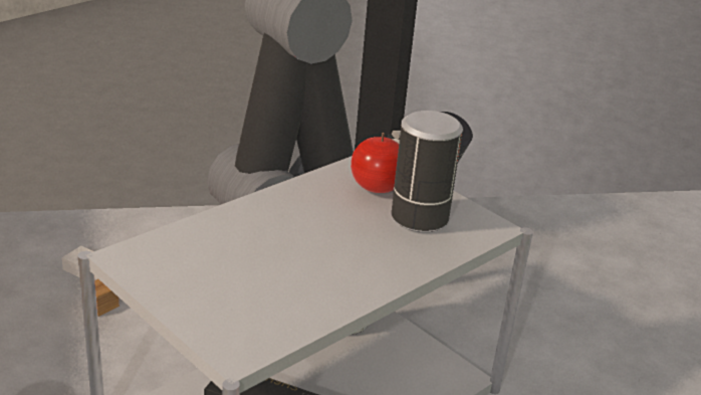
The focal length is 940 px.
### Check whether the can @ (426, 171) lies at a greater depth than the spot at pixel (589, 354).
no

### Distance of the spot at pixel (426, 387) from the lens? Answer in a sentence.
Its depth is about 115.6 centimeters.

### How far from the camera would you say the spot at pixel (344, 374) is? Tell me briefly.
116.6 centimeters.

### Compute the depth of the spot at pixel (360, 345) in camera coordinates. Tell me briefly.
Estimated at 121.7 centimeters.

